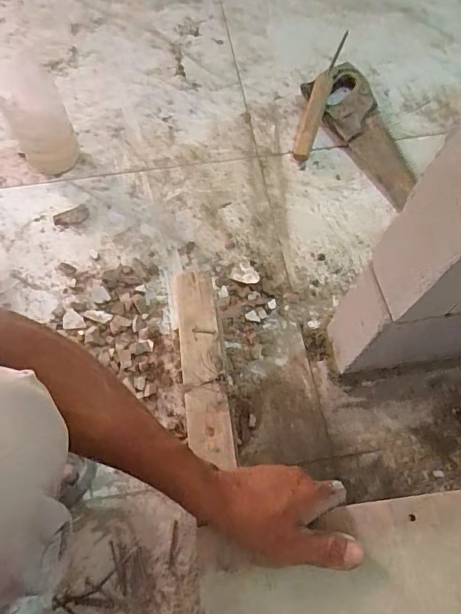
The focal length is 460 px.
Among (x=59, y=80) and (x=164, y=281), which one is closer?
(x=164, y=281)

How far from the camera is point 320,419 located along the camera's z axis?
60.6cm

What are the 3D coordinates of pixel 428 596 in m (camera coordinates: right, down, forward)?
(0.146, 0.214, 0.342)

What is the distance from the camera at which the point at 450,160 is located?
12.34 inches

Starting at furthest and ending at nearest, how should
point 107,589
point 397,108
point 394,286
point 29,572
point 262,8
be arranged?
point 262,8 > point 397,108 > point 107,589 > point 394,286 > point 29,572

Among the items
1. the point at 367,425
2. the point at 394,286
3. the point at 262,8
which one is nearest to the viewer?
the point at 394,286

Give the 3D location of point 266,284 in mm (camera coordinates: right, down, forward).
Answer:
(53, -33, 680)

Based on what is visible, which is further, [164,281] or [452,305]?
[164,281]

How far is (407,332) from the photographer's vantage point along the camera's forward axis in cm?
46.9

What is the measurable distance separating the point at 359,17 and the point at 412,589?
39.80 inches

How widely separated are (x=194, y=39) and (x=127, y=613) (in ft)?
3.111

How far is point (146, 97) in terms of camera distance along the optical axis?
0.853 metres

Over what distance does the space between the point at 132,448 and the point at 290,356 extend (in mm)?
339

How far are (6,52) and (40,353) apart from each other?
2.586 feet

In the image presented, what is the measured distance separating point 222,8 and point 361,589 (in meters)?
1.033

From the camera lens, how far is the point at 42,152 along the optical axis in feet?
2.331

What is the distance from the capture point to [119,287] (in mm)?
674

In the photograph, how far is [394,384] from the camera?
616 millimetres

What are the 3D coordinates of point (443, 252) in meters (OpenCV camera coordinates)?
(0.157, -0.040, 0.341)

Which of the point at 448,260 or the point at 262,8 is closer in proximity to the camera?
the point at 448,260

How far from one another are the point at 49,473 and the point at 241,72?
2.744 feet

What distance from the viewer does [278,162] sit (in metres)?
0.786

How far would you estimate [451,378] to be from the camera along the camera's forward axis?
0.618 m
